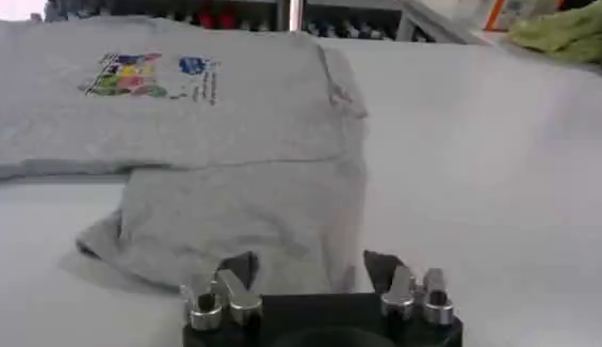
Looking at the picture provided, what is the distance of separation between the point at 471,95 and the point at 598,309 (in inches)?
12.96

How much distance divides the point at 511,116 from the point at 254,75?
0.33 m

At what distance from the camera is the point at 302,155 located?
0.33m

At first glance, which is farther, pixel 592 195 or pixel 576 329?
pixel 592 195

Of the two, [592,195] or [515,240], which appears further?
[592,195]

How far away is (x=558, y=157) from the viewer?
37.7 centimetres

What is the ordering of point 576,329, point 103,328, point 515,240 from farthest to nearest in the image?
point 515,240 > point 576,329 > point 103,328

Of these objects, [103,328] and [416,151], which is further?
[416,151]

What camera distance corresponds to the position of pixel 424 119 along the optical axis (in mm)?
418

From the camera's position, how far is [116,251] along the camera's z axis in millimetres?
226

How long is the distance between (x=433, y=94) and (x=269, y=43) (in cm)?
26.6

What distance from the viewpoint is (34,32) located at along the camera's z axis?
0.52m

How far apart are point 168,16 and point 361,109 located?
1.24m

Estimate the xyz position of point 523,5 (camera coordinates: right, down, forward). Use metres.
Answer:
(0.478, -0.358, 0.762)

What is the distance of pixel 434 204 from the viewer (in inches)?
11.58

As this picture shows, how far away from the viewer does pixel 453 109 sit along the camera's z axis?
17.60 inches

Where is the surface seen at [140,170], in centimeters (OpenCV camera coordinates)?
(-13.3, -0.2, 29.2)

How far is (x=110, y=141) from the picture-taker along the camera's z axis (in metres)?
0.31

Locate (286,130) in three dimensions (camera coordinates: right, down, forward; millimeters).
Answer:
(-15, -43, 362)

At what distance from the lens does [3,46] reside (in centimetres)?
46.6

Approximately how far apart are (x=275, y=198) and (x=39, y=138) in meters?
0.22

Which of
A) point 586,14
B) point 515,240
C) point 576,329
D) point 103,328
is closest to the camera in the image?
point 103,328

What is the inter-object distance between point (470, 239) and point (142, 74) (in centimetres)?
40.6
